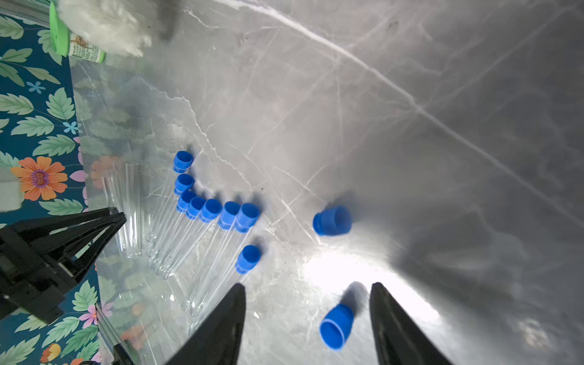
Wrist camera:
The Euclidean distance from the gripper fingertips to the stoppers at [211, 210] is 121 mm.
The Euclidean distance from the gripper fingertips to the capped tubes at [188, 243] is 193 mm.
The Euclidean distance from the gripper fingertips to the loose stopper at [336, 325] is 31 mm.
